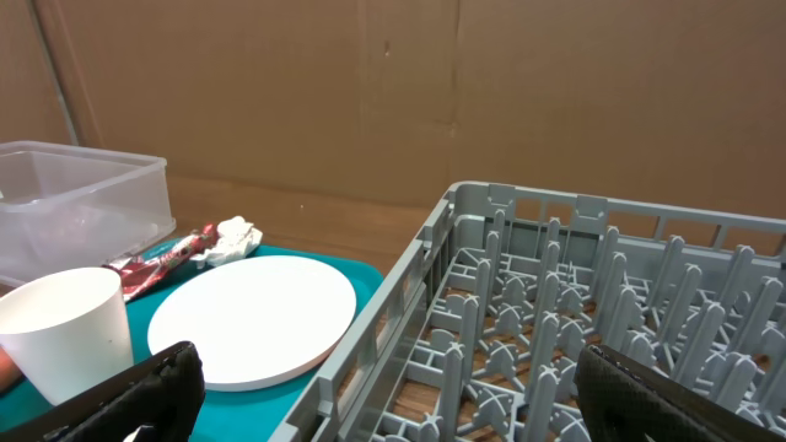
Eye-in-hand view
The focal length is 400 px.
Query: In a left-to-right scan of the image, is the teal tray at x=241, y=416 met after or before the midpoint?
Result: before
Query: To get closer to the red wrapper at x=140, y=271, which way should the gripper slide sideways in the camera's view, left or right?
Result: left
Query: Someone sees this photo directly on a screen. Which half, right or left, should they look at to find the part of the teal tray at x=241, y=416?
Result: left
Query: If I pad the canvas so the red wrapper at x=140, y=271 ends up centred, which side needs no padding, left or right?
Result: right
